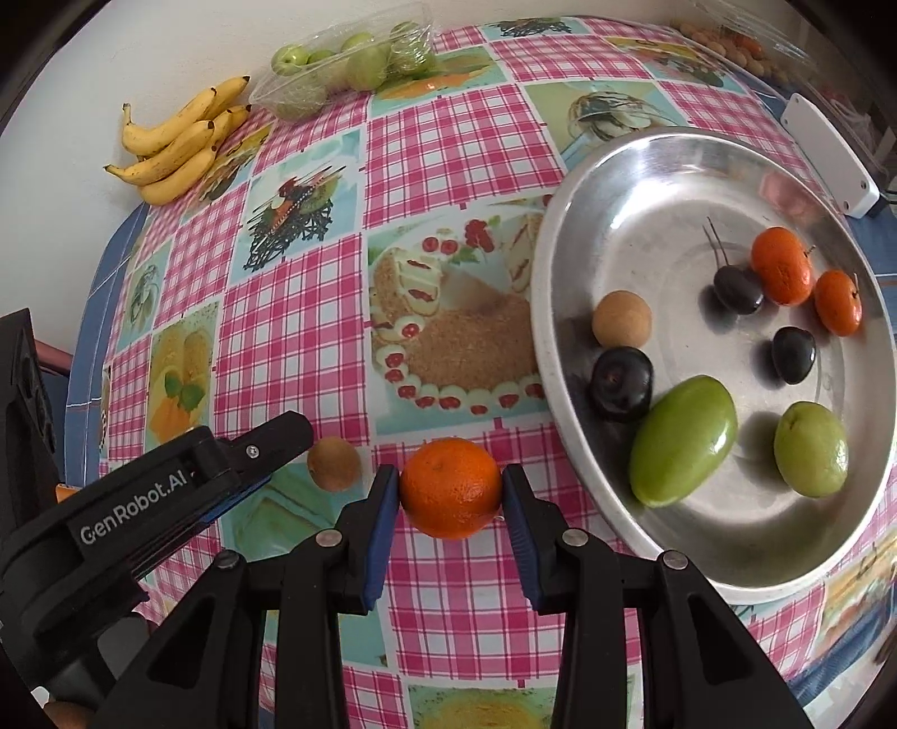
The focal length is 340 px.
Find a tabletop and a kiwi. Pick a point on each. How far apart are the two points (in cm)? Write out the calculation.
Tabletop: at (292, 326), depth ≈ 19.1 cm
Kiwi: at (333, 464), depth ≈ 14.4 cm
Difference across the image ≈ 8.3 cm
Depth difference = 19.1 - 14.4 = 4.7 cm
Total distance = √(difference across the image² + depth difference²) = √(8.3² + 4.7²) = 9.5 cm
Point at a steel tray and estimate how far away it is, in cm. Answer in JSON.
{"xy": [633, 184], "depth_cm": 13.7}
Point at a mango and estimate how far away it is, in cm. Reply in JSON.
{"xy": [683, 441], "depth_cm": 9.8}
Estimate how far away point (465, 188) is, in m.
0.179
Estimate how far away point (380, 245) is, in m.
0.184
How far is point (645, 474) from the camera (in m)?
0.102
